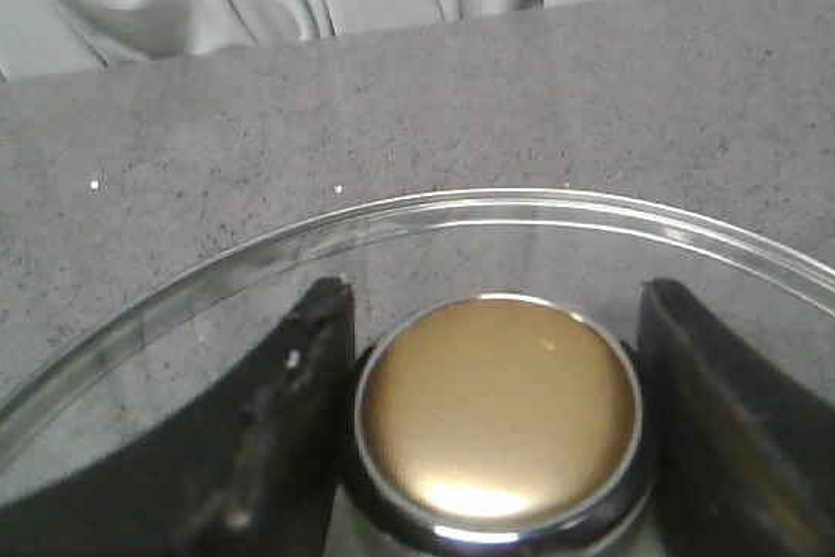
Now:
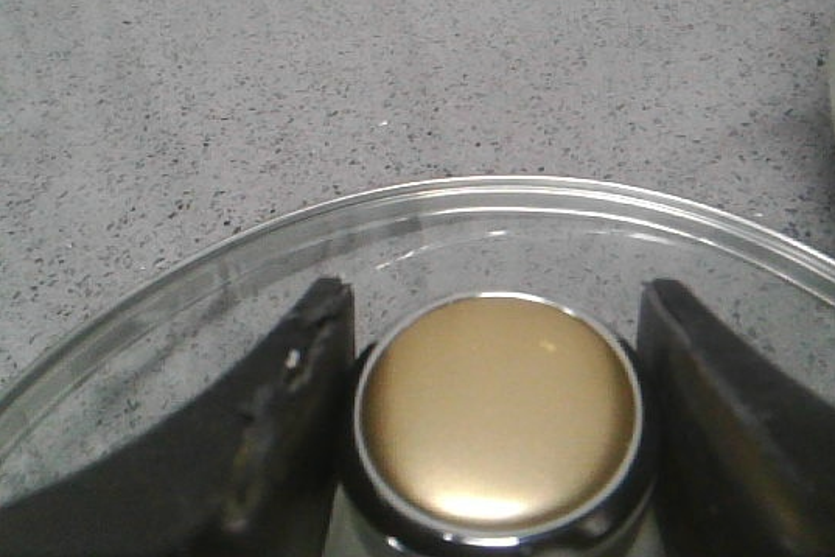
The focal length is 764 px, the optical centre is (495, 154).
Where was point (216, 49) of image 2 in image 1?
[430, 116]
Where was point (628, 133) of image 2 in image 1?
[764, 207]
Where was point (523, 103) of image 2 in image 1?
[677, 177]
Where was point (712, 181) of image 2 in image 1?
[831, 250]
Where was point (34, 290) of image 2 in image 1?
hidden
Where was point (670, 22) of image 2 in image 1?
[796, 120]
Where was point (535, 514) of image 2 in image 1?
moved
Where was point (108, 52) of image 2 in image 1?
[347, 112]
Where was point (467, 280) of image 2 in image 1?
hidden
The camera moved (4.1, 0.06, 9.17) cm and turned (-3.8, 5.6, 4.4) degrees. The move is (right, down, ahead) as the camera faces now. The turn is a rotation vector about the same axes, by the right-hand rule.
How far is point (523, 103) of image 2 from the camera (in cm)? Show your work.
Match in image 1: (677, 177)
Lens distortion: small
Without the rotation = (677, 177) rotated by (3.8, -5.6, -4.4) degrees = (599, 115)
Disparity in x = 599 - 523 = 76 px
Pixels from centre = 599 - 495 = 104 px
Depth = (focal length * move right - pixels from centre * move ahead) / disparity = (764 * 4.1 - 104 * 9.17) / 76 = (3132.4 - 953.68) / 76 = 2178.72 / 76 = 28.7 cm
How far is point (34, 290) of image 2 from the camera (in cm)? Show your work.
Match in image 1: hidden, so can't triangulate
Depth ≈ 24.1 cm
